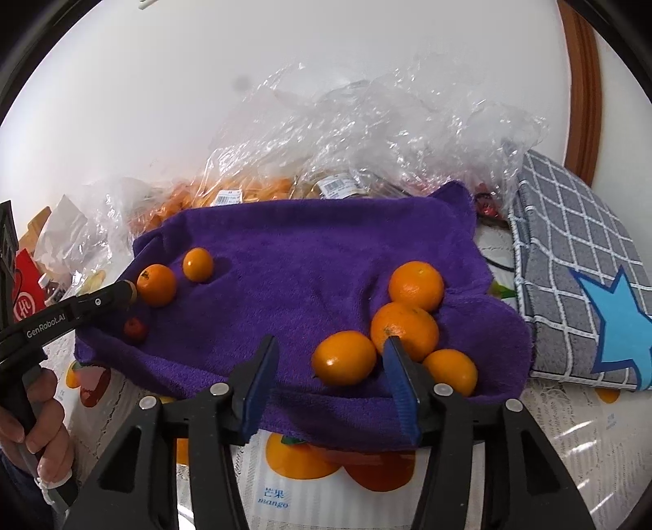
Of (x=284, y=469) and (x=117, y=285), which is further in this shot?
(x=117, y=285)

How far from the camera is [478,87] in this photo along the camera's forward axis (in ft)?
0.542

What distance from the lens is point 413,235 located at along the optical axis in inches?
9.29

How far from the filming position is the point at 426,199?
9.43 inches

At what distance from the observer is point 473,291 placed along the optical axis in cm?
15.0

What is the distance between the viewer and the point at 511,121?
0.179 meters

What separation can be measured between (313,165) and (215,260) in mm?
174

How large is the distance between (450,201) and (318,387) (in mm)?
223

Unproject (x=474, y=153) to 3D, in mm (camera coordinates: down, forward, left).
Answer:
(-132, 214, -153)

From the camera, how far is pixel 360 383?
13.7 centimetres

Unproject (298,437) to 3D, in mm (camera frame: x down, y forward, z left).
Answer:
(86, 115, 17)

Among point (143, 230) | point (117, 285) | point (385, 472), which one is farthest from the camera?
point (143, 230)

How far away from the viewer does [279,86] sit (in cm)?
22.1

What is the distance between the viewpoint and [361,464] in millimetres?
106

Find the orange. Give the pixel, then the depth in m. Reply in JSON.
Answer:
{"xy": [343, 358], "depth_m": 0.129}

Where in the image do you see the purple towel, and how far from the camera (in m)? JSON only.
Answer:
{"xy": [309, 261], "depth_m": 0.234}

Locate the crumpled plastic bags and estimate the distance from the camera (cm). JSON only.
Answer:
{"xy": [366, 135], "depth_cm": 28.6}

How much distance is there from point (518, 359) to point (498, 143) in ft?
0.701

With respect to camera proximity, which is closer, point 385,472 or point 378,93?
point 385,472

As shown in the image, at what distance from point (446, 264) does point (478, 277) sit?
40mm
